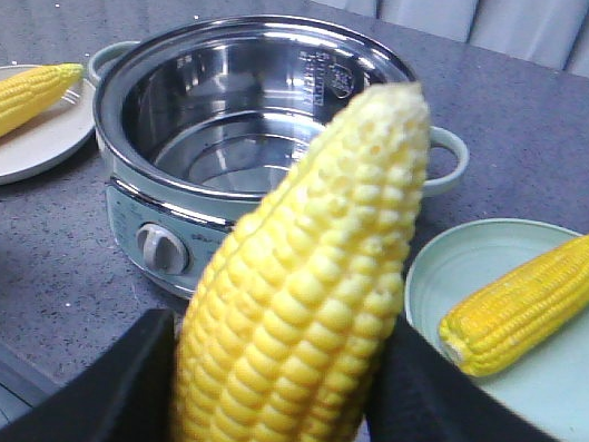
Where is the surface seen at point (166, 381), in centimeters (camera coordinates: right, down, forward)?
(-2.5, 3.2, 10.8)

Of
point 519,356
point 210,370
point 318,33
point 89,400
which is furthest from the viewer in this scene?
point 318,33

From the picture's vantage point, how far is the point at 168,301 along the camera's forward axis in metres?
0.441

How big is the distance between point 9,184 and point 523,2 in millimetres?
620

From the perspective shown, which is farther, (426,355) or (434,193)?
(434,193)

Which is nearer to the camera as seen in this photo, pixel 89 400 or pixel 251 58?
pixel 89 400

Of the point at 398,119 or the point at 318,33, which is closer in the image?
the point at 398,119

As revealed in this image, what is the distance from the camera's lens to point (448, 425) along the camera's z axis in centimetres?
7.7

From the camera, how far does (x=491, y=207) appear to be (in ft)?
1.731

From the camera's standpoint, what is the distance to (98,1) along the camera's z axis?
2.706ft

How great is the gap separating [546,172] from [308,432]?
0.540 meters

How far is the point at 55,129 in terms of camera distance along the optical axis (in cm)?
58.4

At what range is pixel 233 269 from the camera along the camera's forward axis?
101mm

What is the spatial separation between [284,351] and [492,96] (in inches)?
25.20

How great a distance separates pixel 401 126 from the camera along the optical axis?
0.306 ft

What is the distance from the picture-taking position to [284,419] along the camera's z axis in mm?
97

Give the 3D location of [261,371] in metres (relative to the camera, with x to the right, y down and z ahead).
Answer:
(-0.006, 0.026, 0.096)

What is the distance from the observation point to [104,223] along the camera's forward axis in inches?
19.74

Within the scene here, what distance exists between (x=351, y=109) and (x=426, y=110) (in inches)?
0.52

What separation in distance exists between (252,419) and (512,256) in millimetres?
421

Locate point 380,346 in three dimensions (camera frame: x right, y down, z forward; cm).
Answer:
(1.6, 2.3, 10.4)

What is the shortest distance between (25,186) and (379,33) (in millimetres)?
504

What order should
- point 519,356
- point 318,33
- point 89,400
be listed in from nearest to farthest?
point 89,400 < point 519,356 < point 318,33
